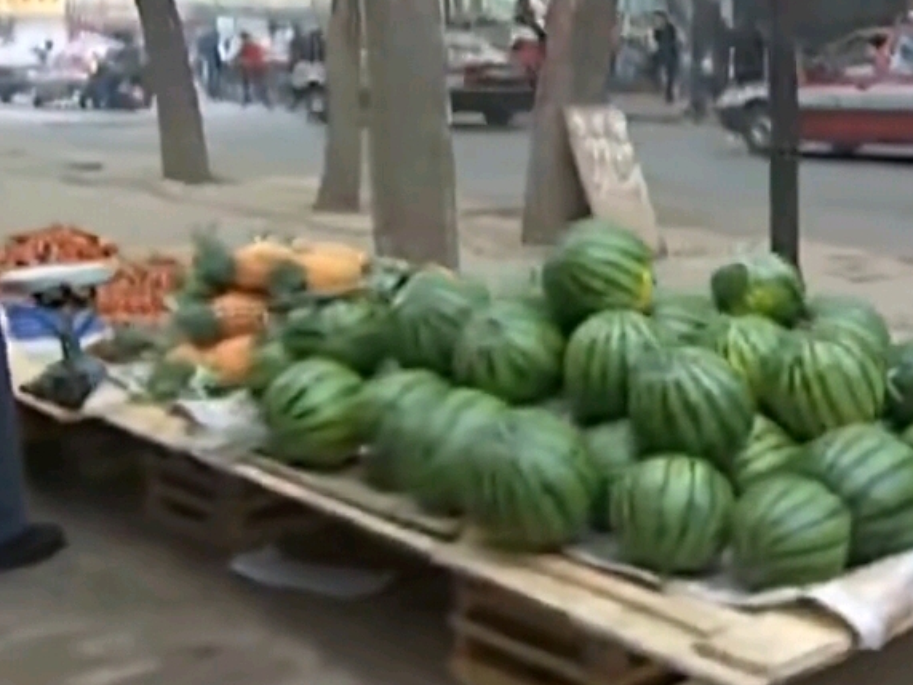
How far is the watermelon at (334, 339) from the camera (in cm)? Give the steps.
Edge pixels: (279, 335), (385, 335)
Physical size ≈ 27.5 cm
Size in pixels = 385 - 279 = 106 px
Focal length ≈ 1760 px
Distance from the camera = focal length * physical size / size in pixels = 1760 * 27.5 / 106 = 456.6 cm
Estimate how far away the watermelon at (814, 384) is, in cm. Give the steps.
Edge pixels: (759, 386), (886, 386)
Physical size ≈ 28.4 cm
Size in pixels = 886 - 759 = 127 px
Distance from the camera = focal length * physical size / size in pixels = 1760 * 28.4 / 127 = 393.6 cm
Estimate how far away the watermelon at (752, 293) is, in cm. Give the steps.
Edge pixels: (710, 290), (804, 290)
Physical size ≈ 23.8 cm
Size in pixels = 804 - 710 = 94 px
Distance from the camera = focal length * physical size / size in pixels = 1760 * 23.8 / 94 = 445.6 cm
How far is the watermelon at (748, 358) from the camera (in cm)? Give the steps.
Edge pixels: (782, 326), (752, 390)
Physical size ≈ 16.1 cm
Size in pixels = sqrt((782 - 752)^2 + (390 - 326)^2) = 71 px
Distance from the camera = focal length * physical size / size in pixels = 1760 * 16.1 / 71 = 399.1 cm
